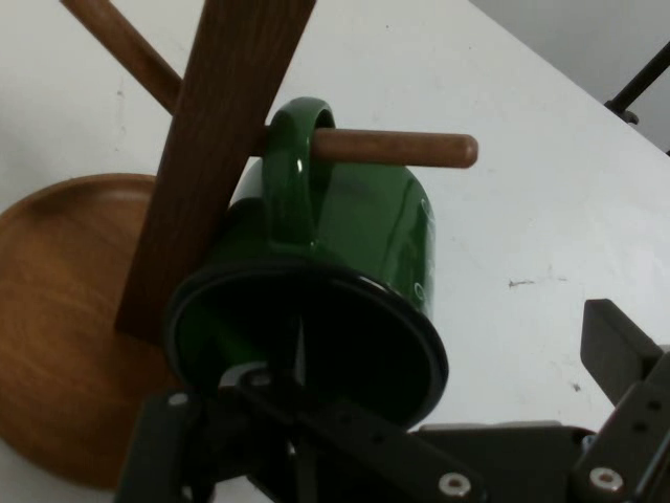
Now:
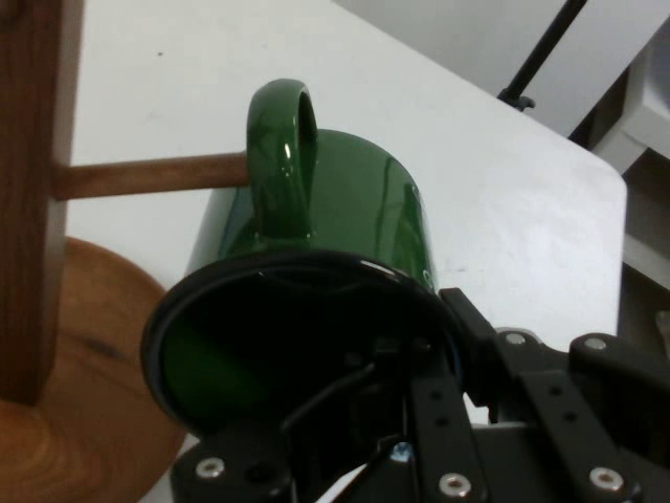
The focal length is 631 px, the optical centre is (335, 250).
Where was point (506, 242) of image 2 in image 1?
[607, 258]
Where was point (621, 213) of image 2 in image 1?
out of view
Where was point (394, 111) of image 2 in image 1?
[504, 110]
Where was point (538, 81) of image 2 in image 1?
[636, 97]
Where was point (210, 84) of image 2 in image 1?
[331, 61]
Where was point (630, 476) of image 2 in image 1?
on the gripper
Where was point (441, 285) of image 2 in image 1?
[540, 292]
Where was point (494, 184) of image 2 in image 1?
[599, 197]
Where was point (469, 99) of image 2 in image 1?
[579, 106]
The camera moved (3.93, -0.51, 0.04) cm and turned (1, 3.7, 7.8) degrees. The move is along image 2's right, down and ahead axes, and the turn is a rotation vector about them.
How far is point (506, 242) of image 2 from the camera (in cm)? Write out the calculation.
Match in image 1: (607, 258)
Lens distortion: small
Corrected for the turn = (607, 258) rotated by (-1, -3.7, -7.8) degrees = (559, 235)
Parallax in x = 559 - 506 = 53 px
Pixels from centre = 559 - 335 = 224 px
Depth = (focal length * move right - pixels from centre * move ahead) / parallax = (631 * 3.93 - 224 * 0.04) / 53 = (2479.83 - 8.96) / 53 = 2470.87 / 53 = 46.6 cm
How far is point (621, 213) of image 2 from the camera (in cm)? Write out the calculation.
Match in image 1: out of view, so can't triangulate
Depth by eye: about 56.0 cm
